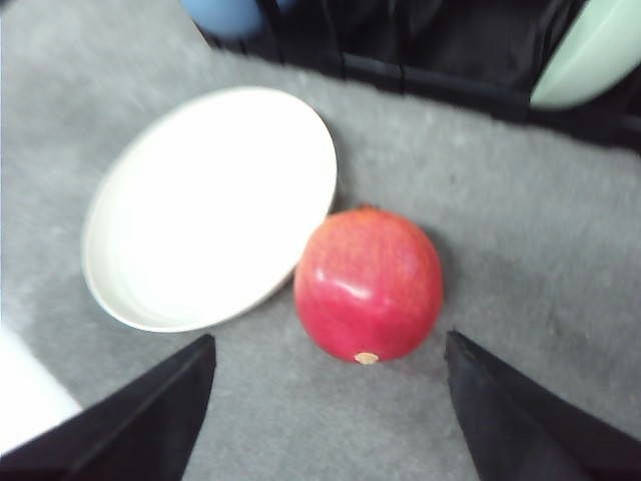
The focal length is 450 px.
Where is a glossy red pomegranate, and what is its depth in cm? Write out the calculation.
Position in the image: (369, 285)
Opposite edges: (336, 357), (402, 216)
Size in the image = √((402 − 336)² + (357 − 216)²) = 156 px
Real size ≈ 7.7 cm
Depth = focal length × real size / size in the image = 450 × 7.7 / 156 = 22.2 cm
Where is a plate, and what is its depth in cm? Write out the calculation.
Position in the image: (205, 205)
Opposite edges: (135, 327), (280, 90)
Size in the image = √((280 − 135)² + (327 − 90)²) = 278 px
Real size ≈ 20.0 cm
Depth = focal length × real size / size in the image = 450 × 20.0 / 278 = 32.4 cm
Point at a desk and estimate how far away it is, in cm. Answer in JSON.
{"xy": [521, 230], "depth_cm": 26.3}
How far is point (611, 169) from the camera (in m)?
0.263
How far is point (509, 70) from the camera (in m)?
0.307
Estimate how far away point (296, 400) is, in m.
0.261
